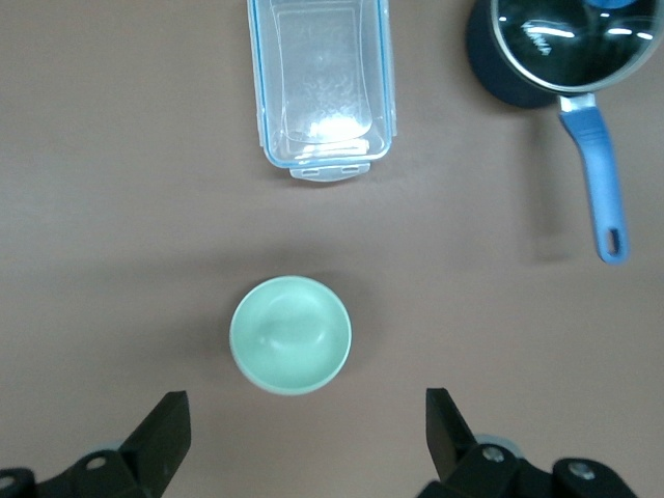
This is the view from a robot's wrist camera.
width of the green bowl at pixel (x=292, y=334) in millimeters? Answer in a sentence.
I'd estimate 135 millimeters.
